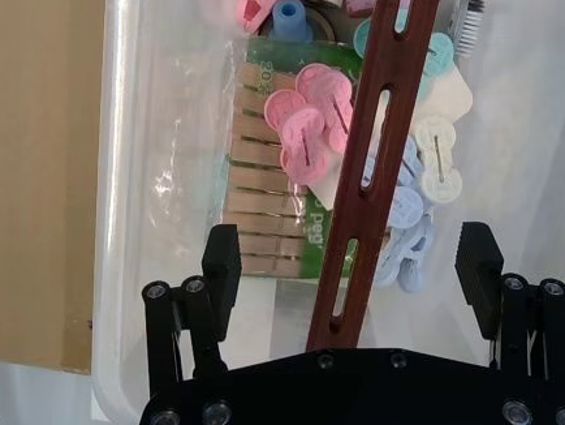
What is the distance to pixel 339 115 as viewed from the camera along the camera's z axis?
12.32 inches

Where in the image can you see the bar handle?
(401, 43)

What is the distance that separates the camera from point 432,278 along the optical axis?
374mm

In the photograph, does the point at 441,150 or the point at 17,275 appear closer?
the point at 441,150

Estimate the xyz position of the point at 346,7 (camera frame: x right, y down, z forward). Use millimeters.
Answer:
(42, -132, 321)

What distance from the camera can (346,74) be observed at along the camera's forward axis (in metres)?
0.316

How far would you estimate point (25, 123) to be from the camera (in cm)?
39.1

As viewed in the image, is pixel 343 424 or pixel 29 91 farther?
pixel 29 91

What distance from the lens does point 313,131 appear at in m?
0.314

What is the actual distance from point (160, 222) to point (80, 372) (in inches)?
6.96

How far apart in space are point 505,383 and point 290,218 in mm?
246

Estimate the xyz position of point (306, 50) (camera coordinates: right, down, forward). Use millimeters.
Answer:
(15, -102, 315)

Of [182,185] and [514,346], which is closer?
[514,346]

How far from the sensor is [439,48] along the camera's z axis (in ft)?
1.016

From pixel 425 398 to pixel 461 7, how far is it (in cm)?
27.7

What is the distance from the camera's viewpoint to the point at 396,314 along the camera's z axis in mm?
390

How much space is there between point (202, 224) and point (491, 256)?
0.833 feet

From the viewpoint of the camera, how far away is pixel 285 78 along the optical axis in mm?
319
